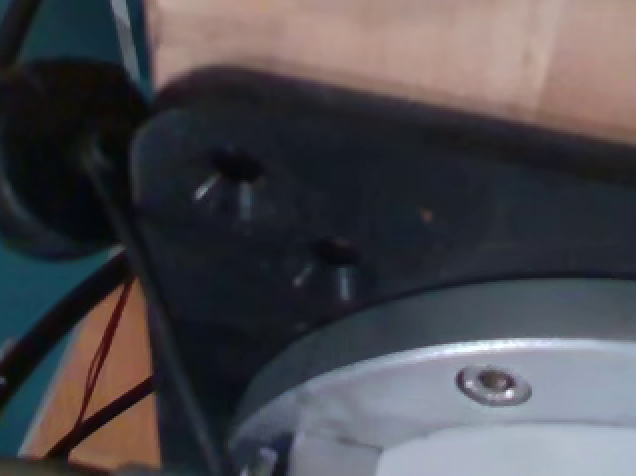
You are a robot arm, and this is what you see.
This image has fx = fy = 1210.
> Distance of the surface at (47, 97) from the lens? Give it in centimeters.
About 14.5 centimeters
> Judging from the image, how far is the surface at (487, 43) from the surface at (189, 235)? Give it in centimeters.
About 4.7 centimeters
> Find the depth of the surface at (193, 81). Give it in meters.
About 0.133 meters
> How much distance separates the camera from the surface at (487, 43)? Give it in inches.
About 4.7 inches
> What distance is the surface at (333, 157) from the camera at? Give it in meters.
About 0.130 meters
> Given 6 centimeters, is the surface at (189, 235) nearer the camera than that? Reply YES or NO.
NO
